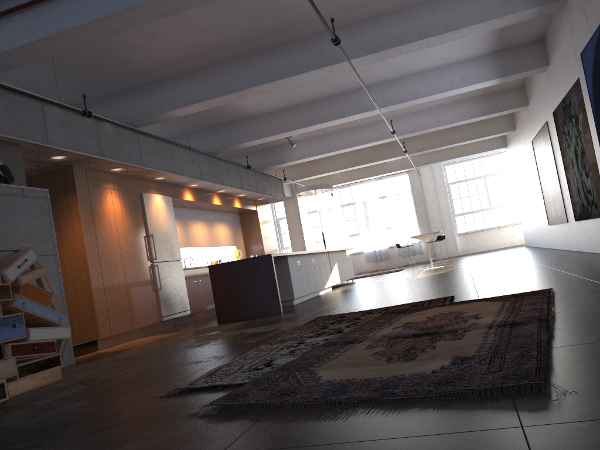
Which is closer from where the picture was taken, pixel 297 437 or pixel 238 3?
pixel 297 437

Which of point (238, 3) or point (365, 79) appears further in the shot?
point (365, 79)

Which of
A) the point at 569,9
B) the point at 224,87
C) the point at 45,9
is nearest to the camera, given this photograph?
the point at 45,9

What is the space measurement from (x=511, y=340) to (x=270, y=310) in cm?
580

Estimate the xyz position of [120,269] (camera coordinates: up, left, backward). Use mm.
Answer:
(-527, 3172, -8162)

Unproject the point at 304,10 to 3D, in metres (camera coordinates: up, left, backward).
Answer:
(2.97, 0.24, -6.82)

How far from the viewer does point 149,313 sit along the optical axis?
28.5 ft

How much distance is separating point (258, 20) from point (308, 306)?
4373mm

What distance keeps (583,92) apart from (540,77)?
3.84m

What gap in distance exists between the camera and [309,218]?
2264 centimetres

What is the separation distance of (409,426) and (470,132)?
14.6 metres

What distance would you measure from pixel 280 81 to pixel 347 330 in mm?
4568

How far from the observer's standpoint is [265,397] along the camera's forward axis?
2632 millimetres

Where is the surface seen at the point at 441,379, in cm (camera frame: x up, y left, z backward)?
(-65, -55, -237)

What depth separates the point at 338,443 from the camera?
6.11ft

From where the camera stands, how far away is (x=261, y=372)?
11.0ft

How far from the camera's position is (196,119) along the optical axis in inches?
413

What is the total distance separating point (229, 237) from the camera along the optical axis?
44.7ft

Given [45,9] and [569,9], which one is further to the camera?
[569,9]

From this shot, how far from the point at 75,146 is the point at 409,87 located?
617 centimetres

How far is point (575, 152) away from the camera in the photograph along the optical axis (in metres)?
8.85

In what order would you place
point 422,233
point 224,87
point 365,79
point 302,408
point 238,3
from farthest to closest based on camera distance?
1. point 422,233
2. point 365,79
3. point 224,87
4. point 238,3
5. point 302,408

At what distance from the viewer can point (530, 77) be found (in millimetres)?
11421
